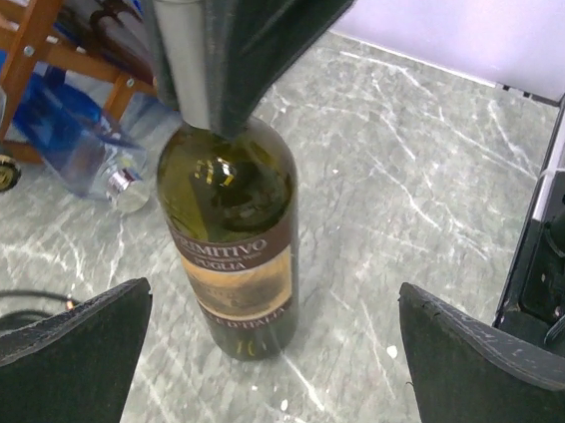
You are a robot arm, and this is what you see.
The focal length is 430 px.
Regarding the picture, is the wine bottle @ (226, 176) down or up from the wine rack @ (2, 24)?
down
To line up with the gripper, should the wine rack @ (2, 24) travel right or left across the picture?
right
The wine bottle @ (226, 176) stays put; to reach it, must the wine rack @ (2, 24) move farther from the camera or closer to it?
closer
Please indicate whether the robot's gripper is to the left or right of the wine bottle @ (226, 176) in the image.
right
